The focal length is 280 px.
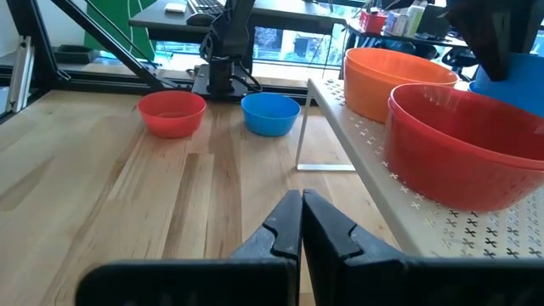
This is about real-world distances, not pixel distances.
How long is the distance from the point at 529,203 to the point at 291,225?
0.728 ft

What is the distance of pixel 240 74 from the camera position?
0.686 m

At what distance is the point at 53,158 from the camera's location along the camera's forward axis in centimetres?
41.2

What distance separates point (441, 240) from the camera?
16.1 centimetres

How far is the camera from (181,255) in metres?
0.306

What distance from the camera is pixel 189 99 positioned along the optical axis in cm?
54.9

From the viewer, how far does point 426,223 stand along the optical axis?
0.564ft

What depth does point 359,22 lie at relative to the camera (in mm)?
2280

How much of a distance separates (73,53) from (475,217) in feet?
12.298

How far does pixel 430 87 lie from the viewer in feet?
0.799

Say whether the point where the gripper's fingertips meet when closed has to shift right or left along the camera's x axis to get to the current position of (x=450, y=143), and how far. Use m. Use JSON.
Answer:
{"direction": "right", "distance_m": 0.091}

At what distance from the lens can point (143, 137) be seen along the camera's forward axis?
48.8 centimetres

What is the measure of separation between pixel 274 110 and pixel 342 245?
0.542 m

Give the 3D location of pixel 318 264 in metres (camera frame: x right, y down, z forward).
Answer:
(0.012, 0.032, 0.079)

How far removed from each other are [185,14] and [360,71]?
3.585ft

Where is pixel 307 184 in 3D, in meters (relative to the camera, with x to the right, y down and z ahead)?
(0.049, 0.048, 0.437)

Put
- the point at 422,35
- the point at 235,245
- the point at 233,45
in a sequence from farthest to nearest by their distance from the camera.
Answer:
the point at 422,35, the point at 233,45, the point at 235,245

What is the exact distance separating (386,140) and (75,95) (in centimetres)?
64.5

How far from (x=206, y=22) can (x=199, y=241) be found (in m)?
0.932

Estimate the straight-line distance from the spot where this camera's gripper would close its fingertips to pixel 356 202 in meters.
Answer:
0.329

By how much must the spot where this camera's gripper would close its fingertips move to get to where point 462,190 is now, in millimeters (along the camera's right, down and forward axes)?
(108, 5, 65)

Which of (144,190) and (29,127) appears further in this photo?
(29,127)

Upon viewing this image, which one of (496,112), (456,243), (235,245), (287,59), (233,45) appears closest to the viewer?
(456,243)

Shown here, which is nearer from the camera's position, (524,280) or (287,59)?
(524,280)

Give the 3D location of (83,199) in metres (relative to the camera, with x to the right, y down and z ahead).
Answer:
(-0.250, 0.059, 0.355)

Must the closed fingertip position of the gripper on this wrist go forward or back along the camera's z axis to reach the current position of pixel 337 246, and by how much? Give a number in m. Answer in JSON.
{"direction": "back", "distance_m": 0.045}

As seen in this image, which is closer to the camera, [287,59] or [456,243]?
[456,243]
